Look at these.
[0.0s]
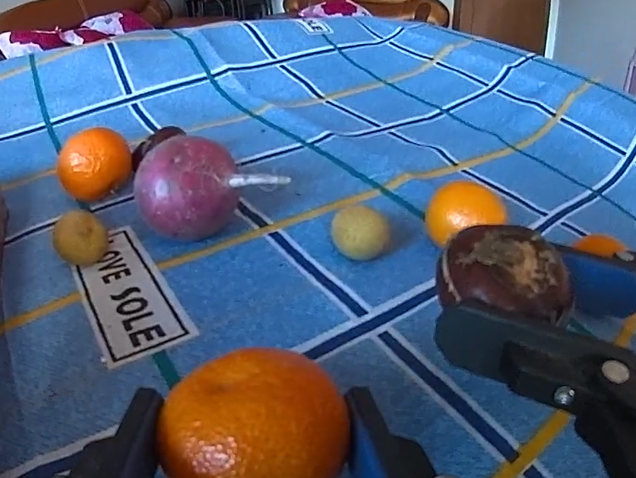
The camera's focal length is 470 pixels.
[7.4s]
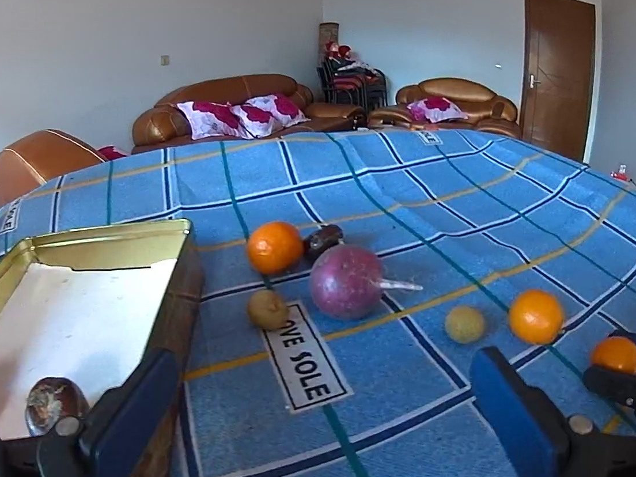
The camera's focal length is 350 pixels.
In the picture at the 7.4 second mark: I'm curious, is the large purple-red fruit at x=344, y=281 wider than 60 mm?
nope
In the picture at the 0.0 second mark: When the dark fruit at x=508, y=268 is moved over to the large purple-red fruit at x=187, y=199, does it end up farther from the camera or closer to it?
farther
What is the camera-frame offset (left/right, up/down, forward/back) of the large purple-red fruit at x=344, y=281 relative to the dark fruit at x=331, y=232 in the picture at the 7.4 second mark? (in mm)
right 6 mm / down 35 mm / back 78 mm
